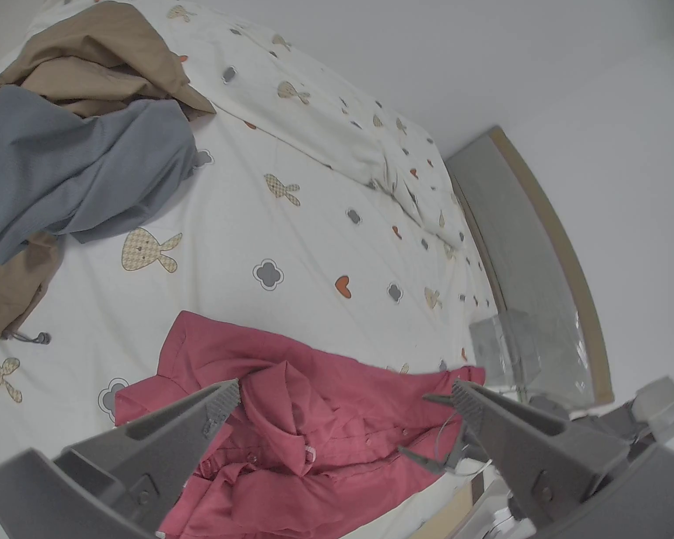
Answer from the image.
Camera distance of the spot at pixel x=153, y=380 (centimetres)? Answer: 18.4
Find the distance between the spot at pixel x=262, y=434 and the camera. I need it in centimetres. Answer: 21.1
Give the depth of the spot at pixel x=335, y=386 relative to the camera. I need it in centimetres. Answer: 29.7
